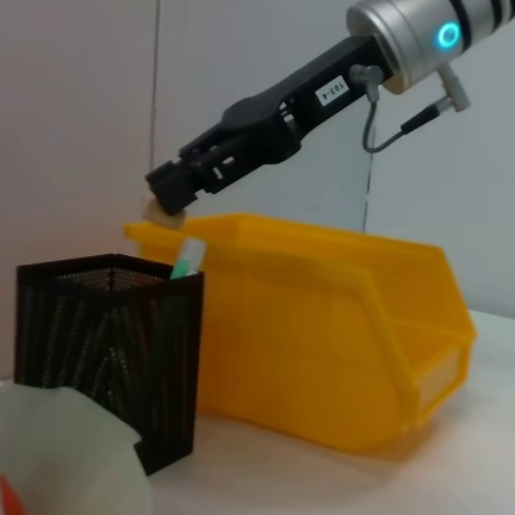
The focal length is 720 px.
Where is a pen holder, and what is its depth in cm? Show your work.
Location: (109, 329)
Edges: (15, 357), (197, 368)
Apparent span = √((197 - 15)² + (368 - 357)²) = 182 px
True span ≈ 9.7 cm
Depth = focal length × true span / apparent span = 720 × 9.7 / 182 = 38.4 cm
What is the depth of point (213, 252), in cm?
46.7
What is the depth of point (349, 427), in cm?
44.6
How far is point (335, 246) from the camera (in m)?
0.572
